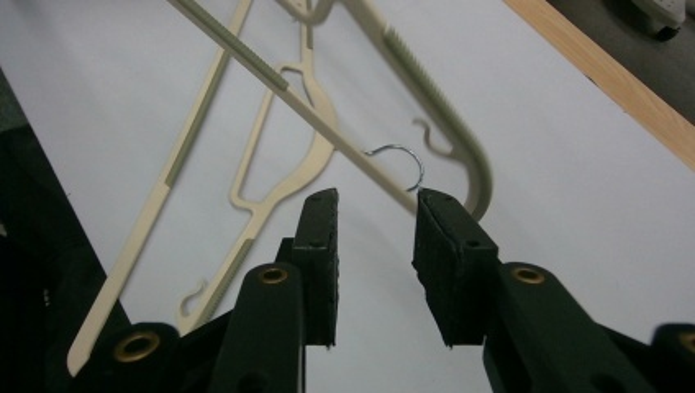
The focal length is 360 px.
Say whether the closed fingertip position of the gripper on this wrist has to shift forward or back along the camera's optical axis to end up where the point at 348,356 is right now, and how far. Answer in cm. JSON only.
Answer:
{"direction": "forward", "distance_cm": 13.0}

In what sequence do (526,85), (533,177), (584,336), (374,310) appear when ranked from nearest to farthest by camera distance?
(584,336)
(374,310)
(533,177)
(526,85)

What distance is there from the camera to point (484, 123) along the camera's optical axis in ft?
1.144

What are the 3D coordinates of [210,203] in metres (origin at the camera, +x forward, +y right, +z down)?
(0.273, -0.105, 0.006)

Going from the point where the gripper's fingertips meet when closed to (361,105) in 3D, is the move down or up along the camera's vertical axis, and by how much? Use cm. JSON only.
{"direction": "up", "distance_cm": 9.2}

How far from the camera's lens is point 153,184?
27.3 centimetres

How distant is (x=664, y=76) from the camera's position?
1376 mm

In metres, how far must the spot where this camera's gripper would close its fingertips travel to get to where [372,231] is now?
0.173

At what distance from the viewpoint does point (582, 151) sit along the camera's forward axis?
352 mm

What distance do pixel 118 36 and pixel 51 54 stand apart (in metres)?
0.055

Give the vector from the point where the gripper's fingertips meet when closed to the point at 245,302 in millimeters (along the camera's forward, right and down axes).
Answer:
(-50, -27, 12)

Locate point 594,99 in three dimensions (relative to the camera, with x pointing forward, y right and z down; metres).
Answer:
(0.386, 0.270, -0.106)

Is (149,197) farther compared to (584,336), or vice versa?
(149,197)

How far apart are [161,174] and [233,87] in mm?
103

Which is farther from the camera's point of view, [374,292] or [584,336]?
[374,292]

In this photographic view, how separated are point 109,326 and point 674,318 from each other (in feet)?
1.400

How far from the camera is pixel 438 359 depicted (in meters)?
0.250

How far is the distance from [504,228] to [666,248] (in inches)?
6.12

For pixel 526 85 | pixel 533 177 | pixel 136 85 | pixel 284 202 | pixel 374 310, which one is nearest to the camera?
pixel 374 310

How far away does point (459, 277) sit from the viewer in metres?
0.074

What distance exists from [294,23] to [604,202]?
1.145ft

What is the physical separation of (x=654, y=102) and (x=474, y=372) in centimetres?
41.1

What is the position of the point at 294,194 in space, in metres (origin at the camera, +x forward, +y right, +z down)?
(0.286, -0.042, -0.002)

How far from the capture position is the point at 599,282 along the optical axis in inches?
11.59

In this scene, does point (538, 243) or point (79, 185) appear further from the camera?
point (538, 243)

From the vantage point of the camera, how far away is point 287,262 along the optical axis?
0.258 ft

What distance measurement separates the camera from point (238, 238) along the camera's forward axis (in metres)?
0.265
